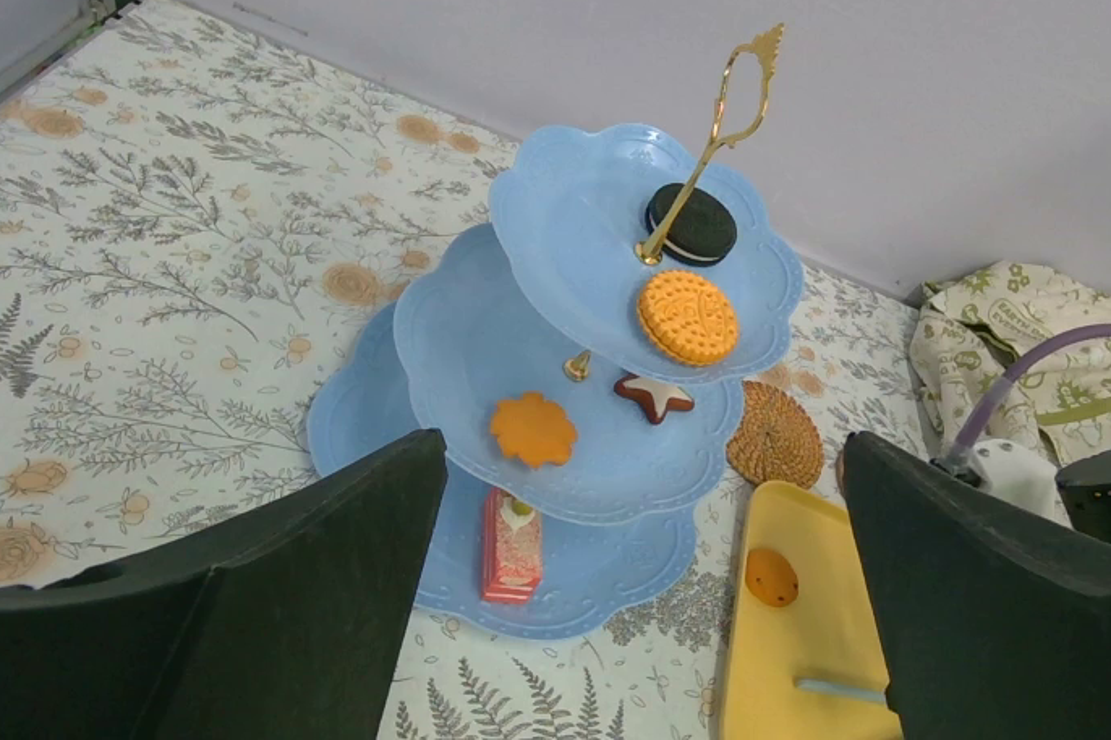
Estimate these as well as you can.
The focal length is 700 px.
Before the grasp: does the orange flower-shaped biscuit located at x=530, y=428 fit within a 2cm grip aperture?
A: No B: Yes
A

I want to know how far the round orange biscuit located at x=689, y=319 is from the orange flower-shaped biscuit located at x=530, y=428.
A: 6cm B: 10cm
B

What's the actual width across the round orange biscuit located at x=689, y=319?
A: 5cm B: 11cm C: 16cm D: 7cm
A

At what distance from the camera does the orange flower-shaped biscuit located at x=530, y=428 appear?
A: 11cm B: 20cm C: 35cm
C

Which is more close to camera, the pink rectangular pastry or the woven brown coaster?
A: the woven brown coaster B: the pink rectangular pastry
B

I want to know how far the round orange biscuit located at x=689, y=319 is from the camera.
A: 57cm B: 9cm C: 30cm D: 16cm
C

